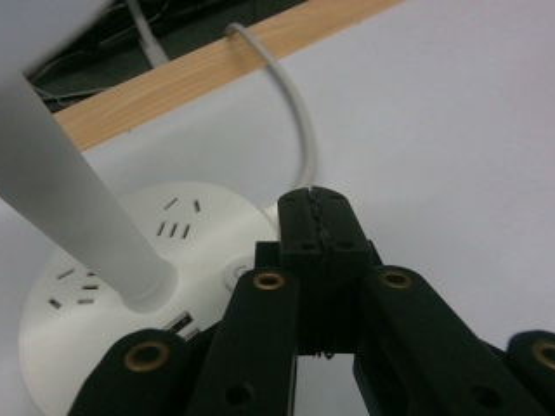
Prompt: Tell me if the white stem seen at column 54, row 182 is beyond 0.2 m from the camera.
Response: no

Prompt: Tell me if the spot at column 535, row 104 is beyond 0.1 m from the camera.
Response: yes

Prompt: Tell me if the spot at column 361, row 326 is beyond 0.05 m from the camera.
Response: yes

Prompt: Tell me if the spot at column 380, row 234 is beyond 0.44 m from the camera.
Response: no

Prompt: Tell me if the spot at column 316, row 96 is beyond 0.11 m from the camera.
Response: yes

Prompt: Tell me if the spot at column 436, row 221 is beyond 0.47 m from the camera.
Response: no

